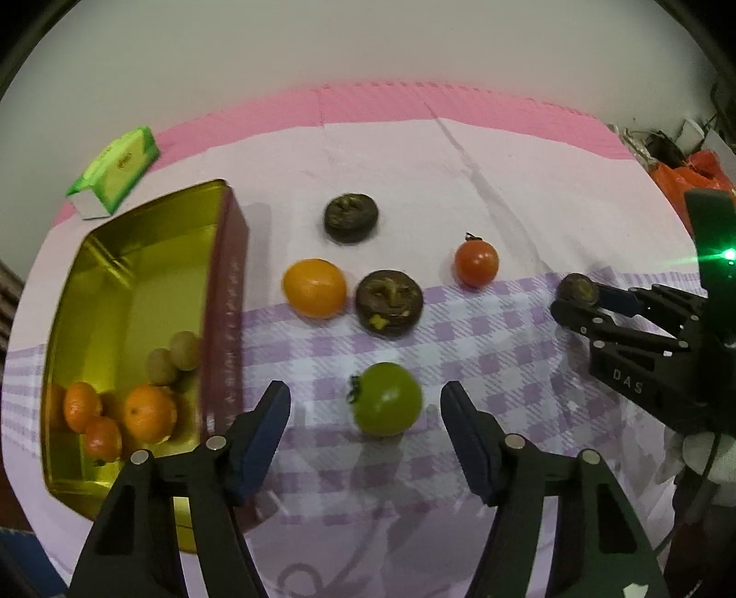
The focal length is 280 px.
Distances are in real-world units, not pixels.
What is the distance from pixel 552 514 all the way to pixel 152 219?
1.244 feet

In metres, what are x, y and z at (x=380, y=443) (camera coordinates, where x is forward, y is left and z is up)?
(0.145, -0.008, -0.072)

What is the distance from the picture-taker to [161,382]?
14.2cm

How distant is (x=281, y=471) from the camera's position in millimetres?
137

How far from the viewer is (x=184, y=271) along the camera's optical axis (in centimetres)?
19.7

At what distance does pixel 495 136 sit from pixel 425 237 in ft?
0.741

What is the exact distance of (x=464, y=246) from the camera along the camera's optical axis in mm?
178

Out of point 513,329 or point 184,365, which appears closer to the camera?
point 184,365

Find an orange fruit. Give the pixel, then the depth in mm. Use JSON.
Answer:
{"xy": [314, 288], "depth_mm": 157}

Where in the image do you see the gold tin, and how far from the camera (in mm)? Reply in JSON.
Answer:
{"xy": [134, 285], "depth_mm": 192}

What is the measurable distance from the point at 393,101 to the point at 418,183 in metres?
0.203

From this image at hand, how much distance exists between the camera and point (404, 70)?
341mm

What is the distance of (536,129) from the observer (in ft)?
1.038

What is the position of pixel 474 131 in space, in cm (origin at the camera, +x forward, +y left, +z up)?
(29.0, -14.0, 23.2)

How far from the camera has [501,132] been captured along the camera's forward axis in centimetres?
29.7

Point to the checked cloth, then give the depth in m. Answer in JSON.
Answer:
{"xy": [506, 331], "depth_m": 0.175}

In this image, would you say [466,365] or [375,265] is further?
[375,265]

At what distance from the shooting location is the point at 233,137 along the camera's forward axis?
0.959 ft

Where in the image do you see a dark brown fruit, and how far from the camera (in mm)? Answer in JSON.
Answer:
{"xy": [389, 302], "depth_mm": 158}

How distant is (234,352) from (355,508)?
0.115m

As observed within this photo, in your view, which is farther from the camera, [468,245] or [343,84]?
[343,84]
